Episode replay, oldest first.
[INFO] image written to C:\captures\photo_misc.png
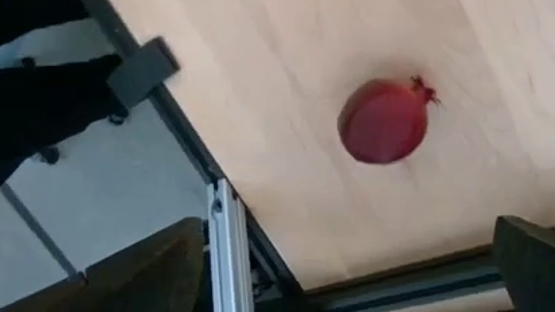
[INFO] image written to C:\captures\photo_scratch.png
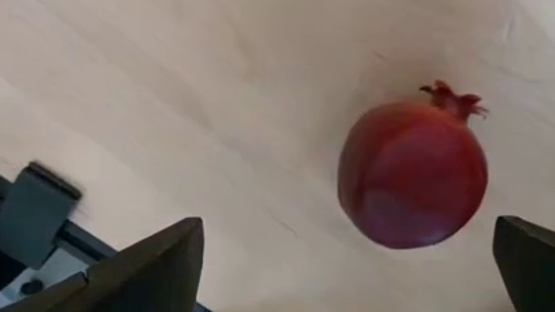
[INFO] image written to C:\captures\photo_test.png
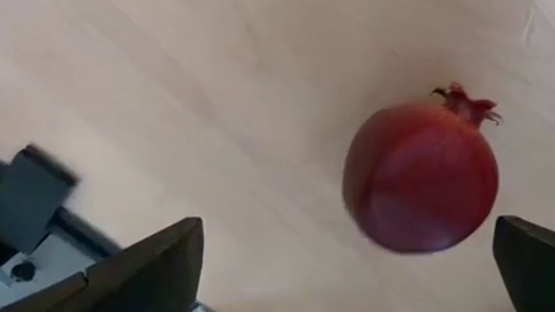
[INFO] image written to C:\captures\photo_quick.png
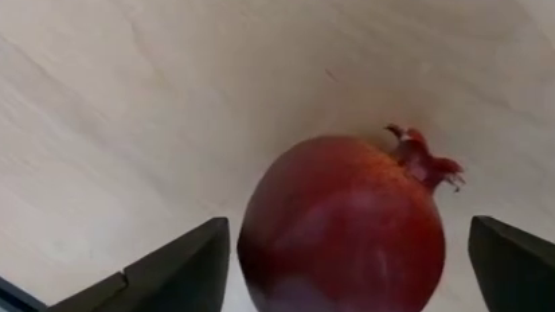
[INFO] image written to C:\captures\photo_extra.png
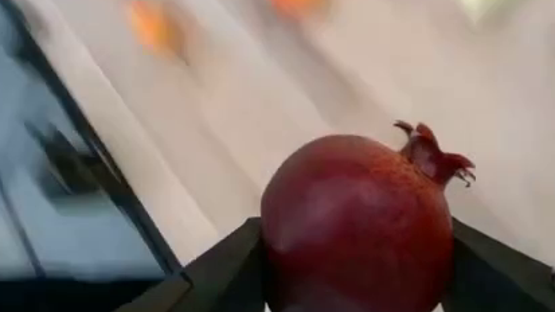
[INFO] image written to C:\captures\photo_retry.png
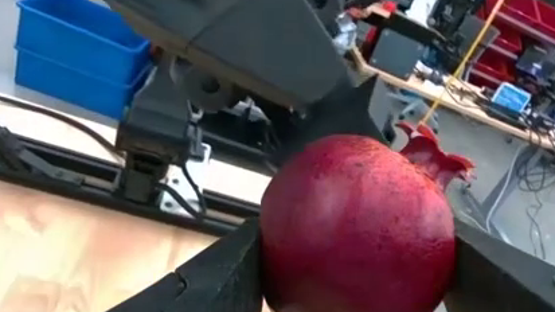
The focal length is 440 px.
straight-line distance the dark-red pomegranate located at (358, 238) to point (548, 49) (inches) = 235.5
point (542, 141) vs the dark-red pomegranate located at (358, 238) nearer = dark-red pomegranate located at (358, 238)
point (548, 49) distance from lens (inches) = 194.9
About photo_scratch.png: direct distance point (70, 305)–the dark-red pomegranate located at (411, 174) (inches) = 3.5
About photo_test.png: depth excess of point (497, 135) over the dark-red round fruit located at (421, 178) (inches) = 1.0
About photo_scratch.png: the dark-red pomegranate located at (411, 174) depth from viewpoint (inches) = 4.8
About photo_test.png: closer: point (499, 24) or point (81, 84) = point (499, 24)
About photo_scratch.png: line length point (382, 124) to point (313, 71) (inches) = 1.3
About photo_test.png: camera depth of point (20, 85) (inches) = 6.8
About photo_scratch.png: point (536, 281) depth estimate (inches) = 3.4
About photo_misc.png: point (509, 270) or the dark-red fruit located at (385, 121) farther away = dark-red fruit located at (385, 121)
